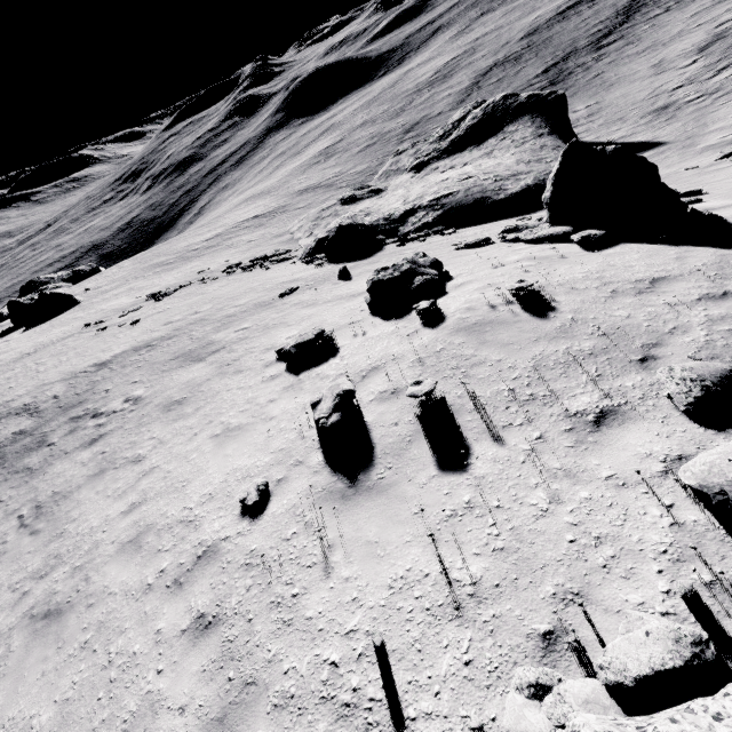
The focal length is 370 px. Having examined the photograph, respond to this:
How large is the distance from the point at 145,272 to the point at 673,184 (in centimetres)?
4614

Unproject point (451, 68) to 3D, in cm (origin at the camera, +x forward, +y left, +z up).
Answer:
(7212, -1679, 5871)

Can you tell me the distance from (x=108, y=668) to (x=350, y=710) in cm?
379

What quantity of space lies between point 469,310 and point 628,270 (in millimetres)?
3511

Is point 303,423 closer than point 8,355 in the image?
Yes

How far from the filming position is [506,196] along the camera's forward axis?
21281mm

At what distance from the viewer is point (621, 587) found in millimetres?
3006

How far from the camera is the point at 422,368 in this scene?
679cm

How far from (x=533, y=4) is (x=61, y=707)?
116847 mm

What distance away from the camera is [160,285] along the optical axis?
106 feet

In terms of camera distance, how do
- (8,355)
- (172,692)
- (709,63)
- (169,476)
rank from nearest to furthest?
(172,692) → (169,476) → (8,355) → (709,63)

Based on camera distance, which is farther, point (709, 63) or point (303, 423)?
point (709, 63)

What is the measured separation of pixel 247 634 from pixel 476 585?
260 cm

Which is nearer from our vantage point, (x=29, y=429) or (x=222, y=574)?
(x=222, y=574)

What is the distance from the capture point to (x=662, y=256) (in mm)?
8078

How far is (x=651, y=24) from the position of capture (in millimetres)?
43531

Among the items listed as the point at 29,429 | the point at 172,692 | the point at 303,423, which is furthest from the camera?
the point at 29,429

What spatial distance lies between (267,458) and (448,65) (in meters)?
94.1

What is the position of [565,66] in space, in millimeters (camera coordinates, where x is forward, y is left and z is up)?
(47031, -25647, 38433)

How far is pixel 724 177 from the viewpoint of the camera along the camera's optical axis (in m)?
14.8

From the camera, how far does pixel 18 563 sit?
808 centimetres

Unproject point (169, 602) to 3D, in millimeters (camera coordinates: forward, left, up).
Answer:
(5027, 2694, -3244)

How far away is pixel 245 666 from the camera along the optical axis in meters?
3.81
